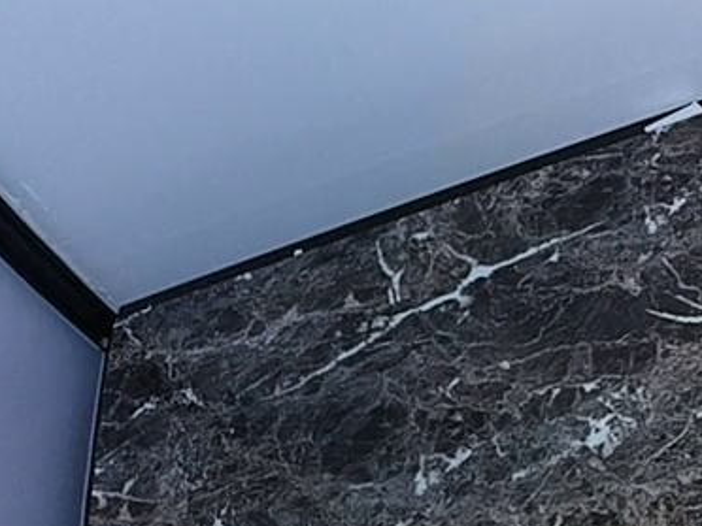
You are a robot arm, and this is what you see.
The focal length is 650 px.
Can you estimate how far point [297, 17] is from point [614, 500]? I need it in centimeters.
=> 39.0cm
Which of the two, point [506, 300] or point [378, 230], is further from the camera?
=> point [378, 230]
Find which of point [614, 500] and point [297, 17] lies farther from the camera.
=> point [297, 17]
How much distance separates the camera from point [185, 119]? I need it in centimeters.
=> 50.8cm
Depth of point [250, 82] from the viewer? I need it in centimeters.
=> 48.9cm
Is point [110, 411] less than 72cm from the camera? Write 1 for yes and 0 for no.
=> 1
